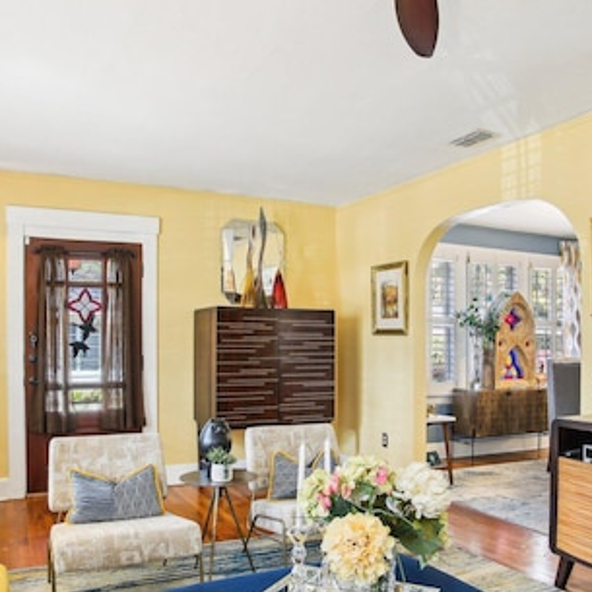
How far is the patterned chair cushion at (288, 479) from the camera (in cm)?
371.7
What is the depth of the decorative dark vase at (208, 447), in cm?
370.7
